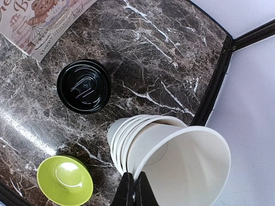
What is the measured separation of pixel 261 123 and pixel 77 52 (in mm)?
415

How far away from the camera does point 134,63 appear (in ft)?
1.02

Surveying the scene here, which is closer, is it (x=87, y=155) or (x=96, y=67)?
(x=96, y=67)

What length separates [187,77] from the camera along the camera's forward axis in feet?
1.09

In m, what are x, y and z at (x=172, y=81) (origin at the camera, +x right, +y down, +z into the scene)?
(0.088, -0.050, 0.324)

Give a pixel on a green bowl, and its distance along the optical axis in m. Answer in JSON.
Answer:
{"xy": [64, 180], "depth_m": 0.262}

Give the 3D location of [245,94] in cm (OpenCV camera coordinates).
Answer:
(28.6, -2.3, 30.1)

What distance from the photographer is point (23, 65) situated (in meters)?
0.26

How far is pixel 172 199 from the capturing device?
11.7 cm

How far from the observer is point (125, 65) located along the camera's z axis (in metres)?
0.31

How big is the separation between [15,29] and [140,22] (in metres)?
0.27

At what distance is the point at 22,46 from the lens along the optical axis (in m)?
0.18

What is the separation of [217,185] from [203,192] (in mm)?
15

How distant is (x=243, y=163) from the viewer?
21.2 cm

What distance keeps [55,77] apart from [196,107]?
325mm

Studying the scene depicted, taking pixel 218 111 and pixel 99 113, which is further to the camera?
pixel 218 111

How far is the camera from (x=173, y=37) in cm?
33.0

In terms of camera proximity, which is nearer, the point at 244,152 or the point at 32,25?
the point at 32,25
